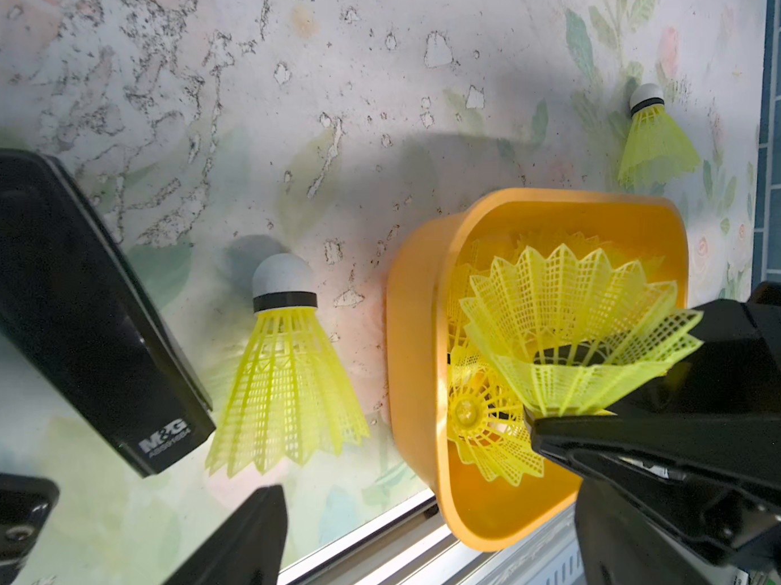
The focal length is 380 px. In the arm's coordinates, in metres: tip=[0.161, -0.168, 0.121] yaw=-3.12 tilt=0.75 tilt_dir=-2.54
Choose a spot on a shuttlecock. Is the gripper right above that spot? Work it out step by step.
Shuttlecock: pixel (287, 376)
Spot straight below the gripper: (314, 391)
Offset right in the picture ≈ -0.010 m
Offset up in the picture ≈ 0.007 m
Picture right, in the arm's axes = (cos(yaw), sin(yaw)) = (cos(-3.12), sin(-3.12)) = (-1.000, -0.022)
Picture up, in the arm's axes = (-sin(yaw), cos(yaw)) = (0.022, -1.000)
Move = offset right × picture right + offset up × picture up = -0.010 × (-1.000, -0.022) + 0.007 × (0.022, -1.000) = (0.010, -0.007) m
Goal = tip + move = (0.161, -0.168) + (0.010, -0.007) = (0.171, -0.175) m
Length of the move = √(0.010² + (-0.007)²) = 0.012 m
Lined up (within 0.02 m)? 0.012 < 0.02, so yes
